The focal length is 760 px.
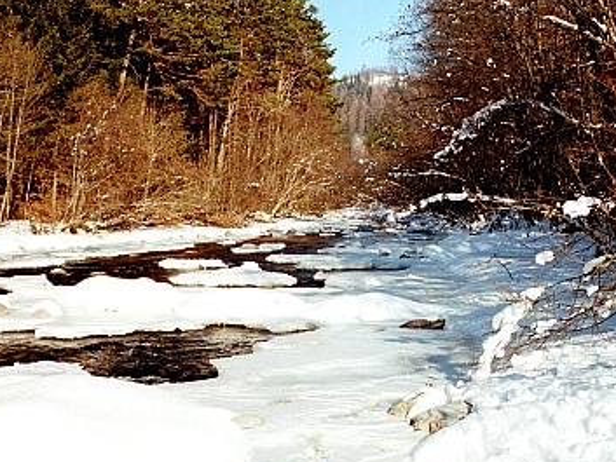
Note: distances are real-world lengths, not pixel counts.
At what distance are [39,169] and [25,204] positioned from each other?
6.31 feet

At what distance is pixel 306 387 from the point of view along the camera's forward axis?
6832 mm

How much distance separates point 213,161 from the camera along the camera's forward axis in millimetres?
34417

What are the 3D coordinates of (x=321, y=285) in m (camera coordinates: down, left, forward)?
(0.99, -0.26, 13.93)

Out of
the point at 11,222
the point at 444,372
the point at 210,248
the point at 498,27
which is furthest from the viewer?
the point at 11,222

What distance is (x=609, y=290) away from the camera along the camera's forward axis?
4992 mm

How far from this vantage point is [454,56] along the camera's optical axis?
14.3m

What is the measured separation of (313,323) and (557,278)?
3.45 metres

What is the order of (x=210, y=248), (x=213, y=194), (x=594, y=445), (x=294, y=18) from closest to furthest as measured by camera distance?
(x=594, y=445)
(x=210, y=248)
(x=213, y=194)
(x=294, y=18)

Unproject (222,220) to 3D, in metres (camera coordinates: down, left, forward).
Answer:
(-0.45, 3.62, 32.43)

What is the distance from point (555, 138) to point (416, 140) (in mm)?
12361

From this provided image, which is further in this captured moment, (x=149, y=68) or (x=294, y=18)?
(x=294, y=18)

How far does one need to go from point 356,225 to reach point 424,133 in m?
15.7

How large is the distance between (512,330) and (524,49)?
497 centimetres

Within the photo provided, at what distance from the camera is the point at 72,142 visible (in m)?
26.7

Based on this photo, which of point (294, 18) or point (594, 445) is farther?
point (294, 18)

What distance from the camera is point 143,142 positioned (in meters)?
28.2

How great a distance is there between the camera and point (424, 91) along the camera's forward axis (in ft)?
66.5

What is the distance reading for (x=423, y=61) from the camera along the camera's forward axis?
679 inches

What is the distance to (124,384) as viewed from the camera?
5.72 m

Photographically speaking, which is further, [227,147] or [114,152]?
[227,147]

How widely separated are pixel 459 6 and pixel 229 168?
2641 cm

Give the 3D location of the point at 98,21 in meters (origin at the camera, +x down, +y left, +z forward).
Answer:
(-8.63, 8.62, 31.55)
